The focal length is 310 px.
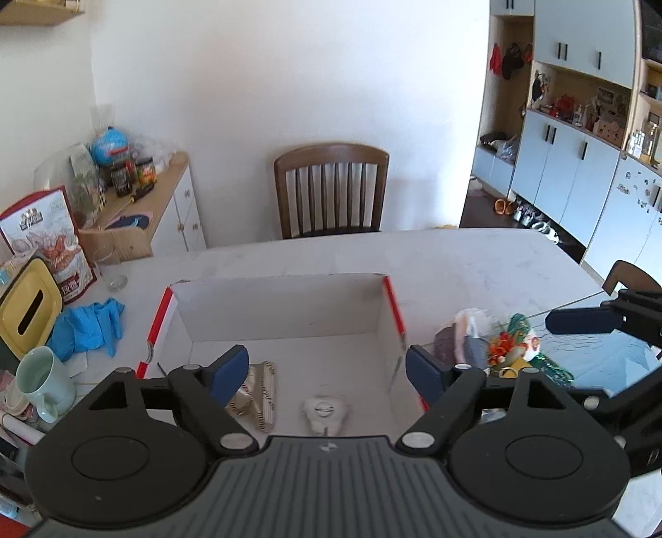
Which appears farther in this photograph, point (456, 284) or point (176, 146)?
point (176, 146)

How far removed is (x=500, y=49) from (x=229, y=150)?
294.5cm

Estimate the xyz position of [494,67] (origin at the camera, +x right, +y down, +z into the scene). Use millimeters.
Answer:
(1658, -2050, 2215)

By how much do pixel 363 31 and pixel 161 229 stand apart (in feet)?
3.242

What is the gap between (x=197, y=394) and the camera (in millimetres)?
81

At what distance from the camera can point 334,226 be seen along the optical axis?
1318 millimetres

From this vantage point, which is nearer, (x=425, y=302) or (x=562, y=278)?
(x=425, y=302)

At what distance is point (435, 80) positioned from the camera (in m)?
1.056

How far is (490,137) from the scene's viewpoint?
268.0cm

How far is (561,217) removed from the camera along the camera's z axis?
192.7 centimetres

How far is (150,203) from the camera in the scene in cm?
74.7

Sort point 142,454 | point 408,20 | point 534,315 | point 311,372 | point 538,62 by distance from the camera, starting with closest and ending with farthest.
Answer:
1. point 142,454
2. point 311,372
3. point 534,315
4. point 408,20
5. point 538,62

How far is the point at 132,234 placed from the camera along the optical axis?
1.859ft

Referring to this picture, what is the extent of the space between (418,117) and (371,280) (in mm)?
1090

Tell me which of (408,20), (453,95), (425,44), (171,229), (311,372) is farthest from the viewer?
(453,95)

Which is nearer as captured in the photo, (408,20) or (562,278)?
(562,278)

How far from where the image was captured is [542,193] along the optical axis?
6.821ft

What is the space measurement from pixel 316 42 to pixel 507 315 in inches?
41.83

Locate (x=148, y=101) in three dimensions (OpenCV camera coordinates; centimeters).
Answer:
(-65.3, -63.5, 86.6)

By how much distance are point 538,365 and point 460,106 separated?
1216mm

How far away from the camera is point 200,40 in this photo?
30.76 inches

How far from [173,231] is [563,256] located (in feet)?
3.460

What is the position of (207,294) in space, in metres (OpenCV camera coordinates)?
(-0.152, 0.024, 0.373)
